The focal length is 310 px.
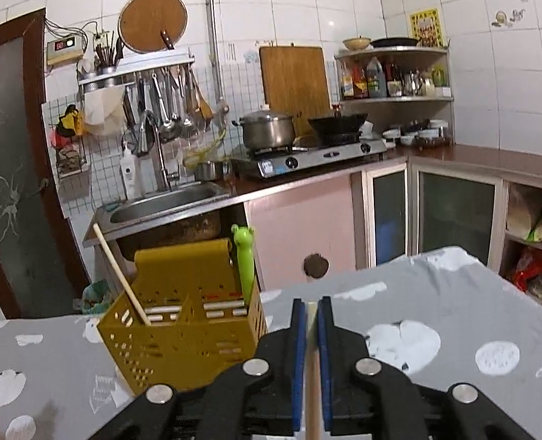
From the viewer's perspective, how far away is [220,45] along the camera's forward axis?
151.3cm

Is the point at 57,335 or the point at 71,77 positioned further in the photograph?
the point at 71,77

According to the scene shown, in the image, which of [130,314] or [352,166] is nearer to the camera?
[130,314]

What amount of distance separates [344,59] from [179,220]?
150.0 centimetres

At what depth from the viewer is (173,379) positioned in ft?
0.861

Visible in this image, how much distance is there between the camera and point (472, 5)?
126.8cm

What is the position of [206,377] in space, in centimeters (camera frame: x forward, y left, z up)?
(25.9, 6.3, -14.3)

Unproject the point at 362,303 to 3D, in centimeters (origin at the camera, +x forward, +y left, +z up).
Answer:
(42.1, -12.9, -12.0)

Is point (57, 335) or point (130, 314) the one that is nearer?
point (130, 314)

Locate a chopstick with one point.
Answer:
[312,425]

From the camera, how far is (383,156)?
150.7cm

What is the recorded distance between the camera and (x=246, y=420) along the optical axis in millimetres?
65

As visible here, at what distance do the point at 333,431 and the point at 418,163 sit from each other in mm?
1601

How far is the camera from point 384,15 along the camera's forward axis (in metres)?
1.910

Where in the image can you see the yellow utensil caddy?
(187, 323)

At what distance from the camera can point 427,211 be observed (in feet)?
4.929

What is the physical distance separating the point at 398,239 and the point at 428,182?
0.368 meters

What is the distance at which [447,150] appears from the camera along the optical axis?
5.111 ft

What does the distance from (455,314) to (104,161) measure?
5.167 ft
